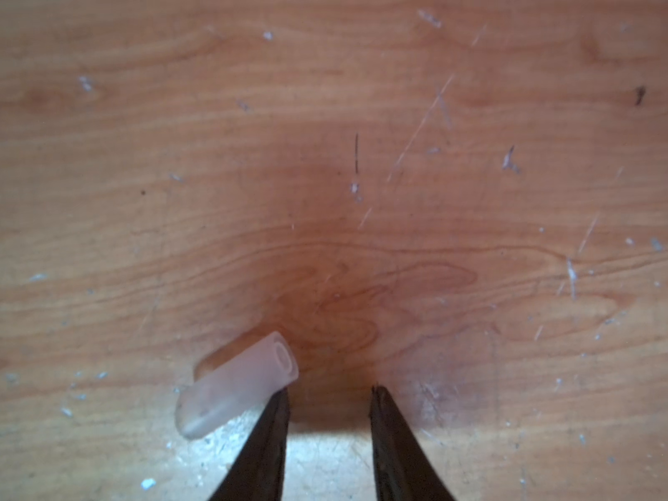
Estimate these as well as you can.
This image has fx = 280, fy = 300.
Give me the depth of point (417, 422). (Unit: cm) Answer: I'd estimate 10 centimetres.
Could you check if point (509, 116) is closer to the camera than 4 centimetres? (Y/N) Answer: N.
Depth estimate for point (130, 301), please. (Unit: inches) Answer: Roughly 4 inches from the viewpoint.
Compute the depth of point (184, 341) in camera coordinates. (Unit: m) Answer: 0.10 metres.
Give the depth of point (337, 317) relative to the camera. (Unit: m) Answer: Its depth is about 0.10 metres.
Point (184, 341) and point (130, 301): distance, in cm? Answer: That's roughly 2 centimetres.
